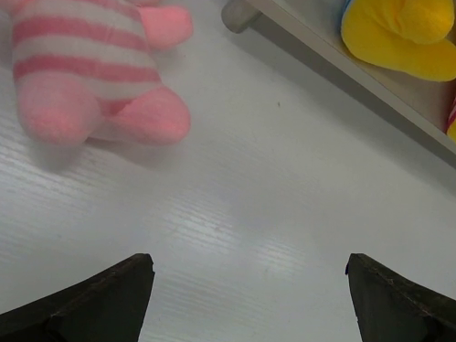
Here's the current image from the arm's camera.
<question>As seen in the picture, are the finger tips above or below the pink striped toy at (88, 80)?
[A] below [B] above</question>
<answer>A</answer>
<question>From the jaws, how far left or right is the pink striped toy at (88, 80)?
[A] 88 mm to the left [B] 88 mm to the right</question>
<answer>A</answer>
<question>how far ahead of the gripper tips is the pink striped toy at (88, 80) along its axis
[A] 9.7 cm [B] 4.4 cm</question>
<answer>A</answer>
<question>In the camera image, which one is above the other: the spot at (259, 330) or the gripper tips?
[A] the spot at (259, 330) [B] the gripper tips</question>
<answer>B</answer>
